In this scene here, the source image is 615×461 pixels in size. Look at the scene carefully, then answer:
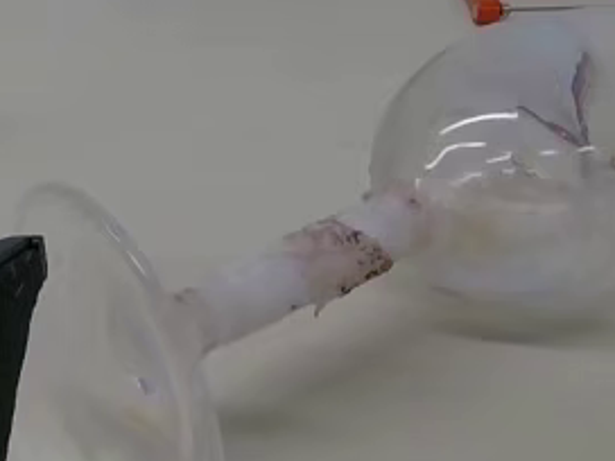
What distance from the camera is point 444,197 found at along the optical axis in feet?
0.71

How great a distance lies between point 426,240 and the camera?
216 mm

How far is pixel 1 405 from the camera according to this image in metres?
0.09

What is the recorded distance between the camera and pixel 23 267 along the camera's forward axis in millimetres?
93

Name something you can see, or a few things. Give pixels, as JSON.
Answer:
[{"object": "wine glass", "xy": [446, 213]}]

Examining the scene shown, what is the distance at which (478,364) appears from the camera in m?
0.23

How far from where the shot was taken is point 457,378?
22.1 centimetres

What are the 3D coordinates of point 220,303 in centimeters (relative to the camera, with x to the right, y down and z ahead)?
(-1.8, 1.5, 18.6)

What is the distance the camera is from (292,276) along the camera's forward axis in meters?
0.19

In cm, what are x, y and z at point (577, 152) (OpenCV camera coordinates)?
(6.6, -1.9, 22.2)

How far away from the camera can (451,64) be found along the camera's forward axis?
0.23m
